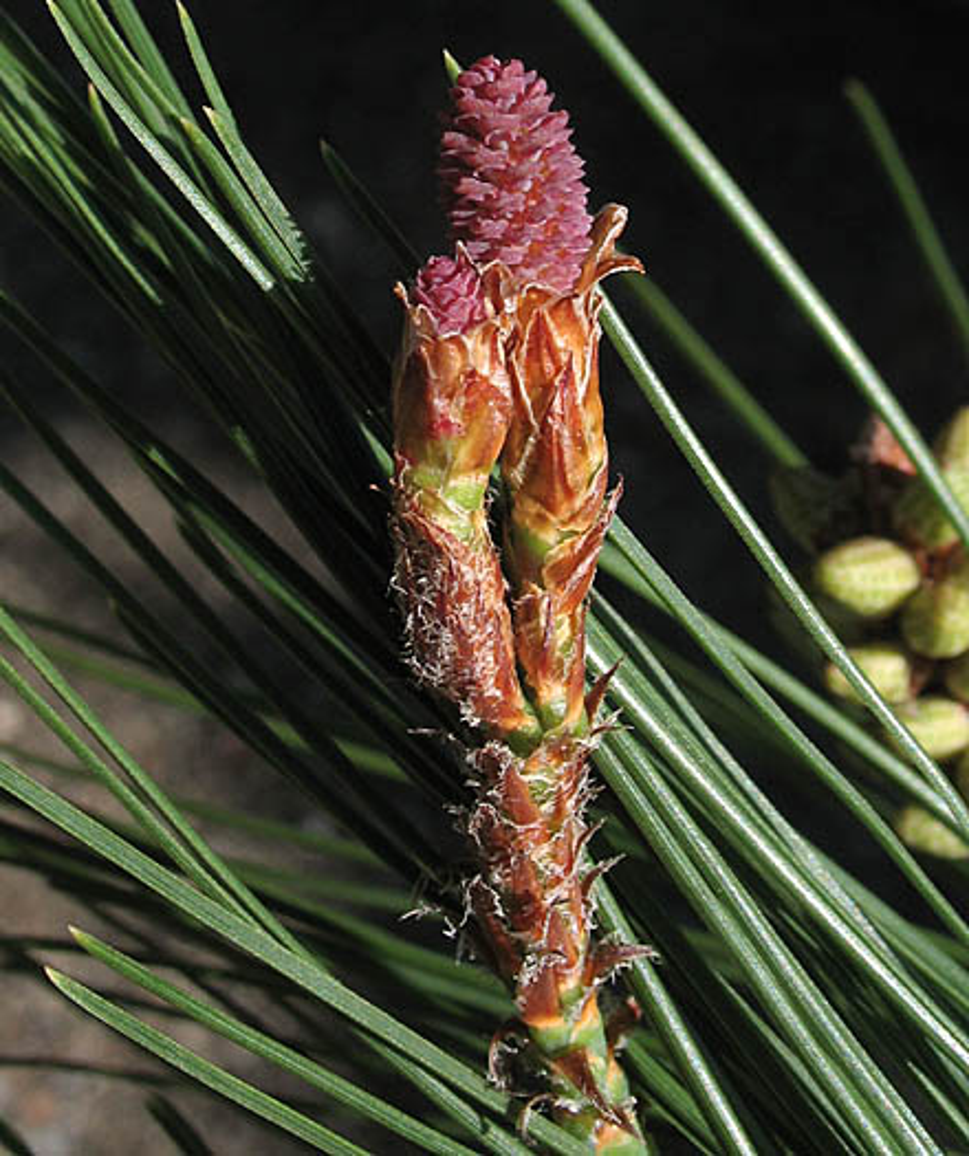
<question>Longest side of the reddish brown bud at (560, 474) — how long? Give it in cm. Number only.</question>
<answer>3.0</answer>
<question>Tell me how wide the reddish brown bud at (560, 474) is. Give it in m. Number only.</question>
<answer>0.006</answer>
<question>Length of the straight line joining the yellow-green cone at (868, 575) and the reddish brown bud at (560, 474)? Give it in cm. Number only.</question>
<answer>6.8</answer>
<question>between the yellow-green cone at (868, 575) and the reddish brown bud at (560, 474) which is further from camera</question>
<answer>yellow-green cone</answer>
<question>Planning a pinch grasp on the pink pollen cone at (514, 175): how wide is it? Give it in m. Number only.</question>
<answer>0.008</answer>
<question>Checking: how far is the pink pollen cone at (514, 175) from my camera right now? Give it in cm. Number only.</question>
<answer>13.0</answer>
